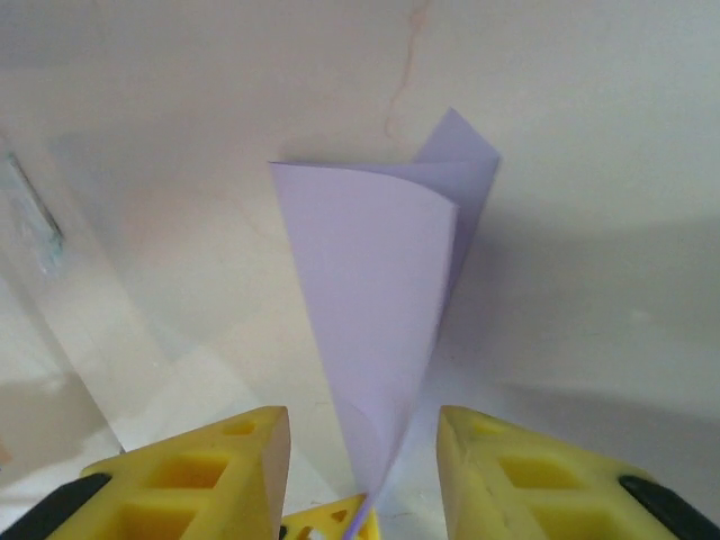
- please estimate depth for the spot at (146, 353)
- Roughly 36.7 cm.
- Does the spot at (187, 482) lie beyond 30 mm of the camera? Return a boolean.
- true
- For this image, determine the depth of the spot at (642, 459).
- 11.5 cm or so.
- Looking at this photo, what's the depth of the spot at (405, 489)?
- The depth is 19.7 cm.
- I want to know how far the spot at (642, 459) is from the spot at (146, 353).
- My estimate is 35.7 cm.
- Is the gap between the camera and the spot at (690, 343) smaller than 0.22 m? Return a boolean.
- true
